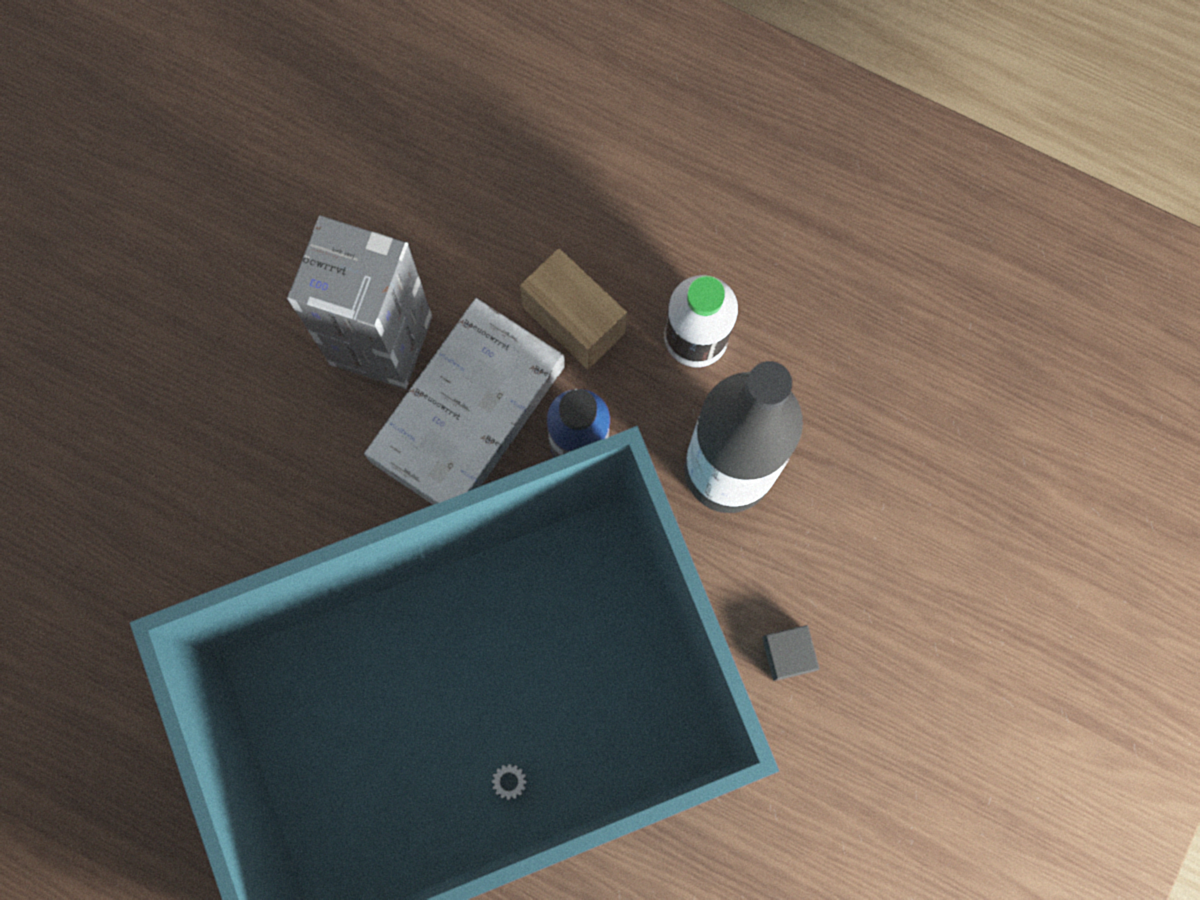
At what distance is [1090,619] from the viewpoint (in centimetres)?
128.0

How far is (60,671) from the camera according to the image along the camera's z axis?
4.146 ft

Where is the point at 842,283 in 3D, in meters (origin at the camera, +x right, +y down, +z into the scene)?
(0.214, -0.147, 1.339)

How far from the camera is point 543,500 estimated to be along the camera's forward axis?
1.165 meters

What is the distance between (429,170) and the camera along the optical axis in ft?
4.453

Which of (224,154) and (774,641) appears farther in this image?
(224,154)

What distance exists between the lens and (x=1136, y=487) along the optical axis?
1304 mm

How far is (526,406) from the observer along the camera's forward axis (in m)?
1.273

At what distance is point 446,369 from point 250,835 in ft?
1.337

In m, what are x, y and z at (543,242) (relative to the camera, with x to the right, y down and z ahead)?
(-0.050, -0.184, 1.344)

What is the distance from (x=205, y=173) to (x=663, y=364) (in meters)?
0.444

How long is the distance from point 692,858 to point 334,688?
1.069 feet

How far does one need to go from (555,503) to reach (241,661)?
30.3 cm

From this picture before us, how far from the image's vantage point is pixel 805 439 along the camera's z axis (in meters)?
1.310

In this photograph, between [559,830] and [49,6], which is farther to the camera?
[49,6]

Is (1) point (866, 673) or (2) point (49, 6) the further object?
(2) point (49, 6)

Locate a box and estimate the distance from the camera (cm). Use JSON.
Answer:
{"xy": [362, 301], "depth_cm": 113.0}

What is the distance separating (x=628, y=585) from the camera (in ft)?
4.198
